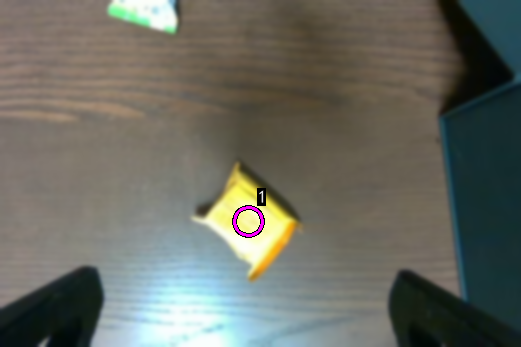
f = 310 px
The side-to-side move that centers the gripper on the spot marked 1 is 4 mm right.
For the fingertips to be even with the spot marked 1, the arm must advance 130 mm.
